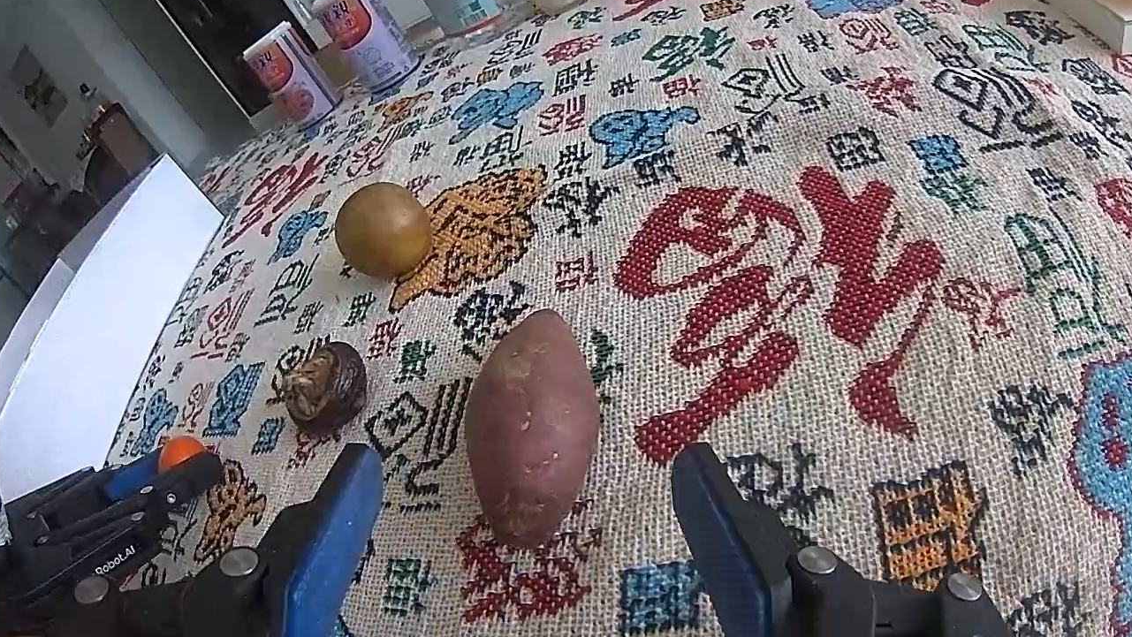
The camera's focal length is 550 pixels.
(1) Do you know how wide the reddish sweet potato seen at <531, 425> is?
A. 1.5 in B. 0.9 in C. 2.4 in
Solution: A
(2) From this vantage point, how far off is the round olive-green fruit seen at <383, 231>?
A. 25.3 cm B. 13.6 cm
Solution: A
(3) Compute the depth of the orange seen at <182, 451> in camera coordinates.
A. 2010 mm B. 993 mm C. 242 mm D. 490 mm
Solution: C
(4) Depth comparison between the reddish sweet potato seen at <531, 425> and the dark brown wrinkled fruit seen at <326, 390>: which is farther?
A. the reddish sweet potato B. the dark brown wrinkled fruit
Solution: B
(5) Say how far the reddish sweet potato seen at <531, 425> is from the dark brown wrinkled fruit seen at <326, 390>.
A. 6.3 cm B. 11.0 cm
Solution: B
